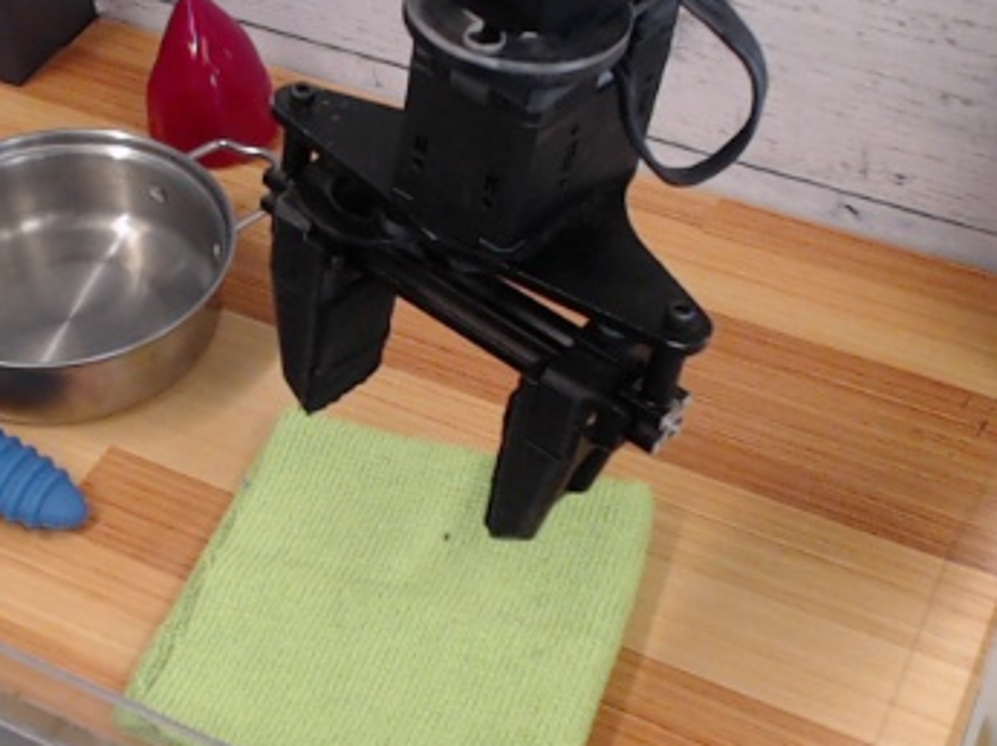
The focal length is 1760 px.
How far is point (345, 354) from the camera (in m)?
0.38
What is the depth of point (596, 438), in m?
0.34
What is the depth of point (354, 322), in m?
0.38
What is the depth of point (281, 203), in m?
0.36
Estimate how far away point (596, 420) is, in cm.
33.2
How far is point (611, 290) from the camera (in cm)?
32.1
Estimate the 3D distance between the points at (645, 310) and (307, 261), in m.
0.07
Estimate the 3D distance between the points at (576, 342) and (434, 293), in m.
0.04
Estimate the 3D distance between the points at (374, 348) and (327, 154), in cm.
6.0
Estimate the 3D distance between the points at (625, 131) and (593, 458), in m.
0.07
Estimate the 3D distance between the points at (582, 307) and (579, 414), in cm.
2.1
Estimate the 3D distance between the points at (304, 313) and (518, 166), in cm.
7.2
